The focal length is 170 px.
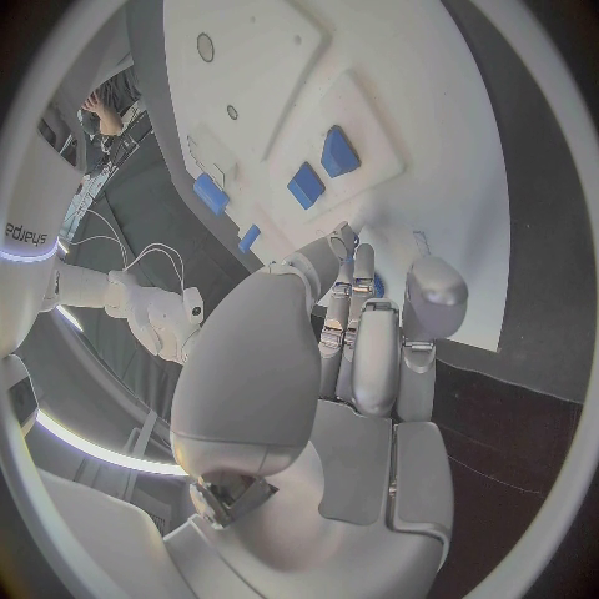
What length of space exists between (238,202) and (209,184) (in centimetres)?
6.3

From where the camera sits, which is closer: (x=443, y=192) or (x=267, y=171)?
(x=443, y=192)

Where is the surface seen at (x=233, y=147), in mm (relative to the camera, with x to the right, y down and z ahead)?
(-74, -133, 145)

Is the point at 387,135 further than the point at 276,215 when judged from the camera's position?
No

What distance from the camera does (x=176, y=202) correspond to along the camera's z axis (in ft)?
3.359

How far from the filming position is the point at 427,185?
0.072 m

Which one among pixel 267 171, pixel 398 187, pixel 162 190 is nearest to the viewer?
pixel 398 187

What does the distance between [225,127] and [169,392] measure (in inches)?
60.52

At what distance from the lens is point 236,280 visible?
131.8cm

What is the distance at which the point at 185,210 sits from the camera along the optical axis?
43.22 inches

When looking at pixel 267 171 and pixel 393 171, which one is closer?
pixel 393 171

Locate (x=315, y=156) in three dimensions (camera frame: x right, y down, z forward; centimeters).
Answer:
(0.9, -8.1, 10.1)

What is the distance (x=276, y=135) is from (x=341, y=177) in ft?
0.195

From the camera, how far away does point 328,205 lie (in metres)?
0.127

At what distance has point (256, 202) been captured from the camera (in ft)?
0.695

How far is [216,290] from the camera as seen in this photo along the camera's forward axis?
128.7cm

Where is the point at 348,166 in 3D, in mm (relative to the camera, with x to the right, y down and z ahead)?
(26, -61, 82)

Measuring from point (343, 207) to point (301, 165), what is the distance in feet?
0.142

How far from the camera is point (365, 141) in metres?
0.074

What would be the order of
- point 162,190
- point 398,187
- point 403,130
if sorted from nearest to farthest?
point 403,130 → point 398,187 → point 162,190

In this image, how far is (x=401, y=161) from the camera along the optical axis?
73mm

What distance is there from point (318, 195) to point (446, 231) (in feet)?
0.297

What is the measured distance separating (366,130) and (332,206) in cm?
5.8
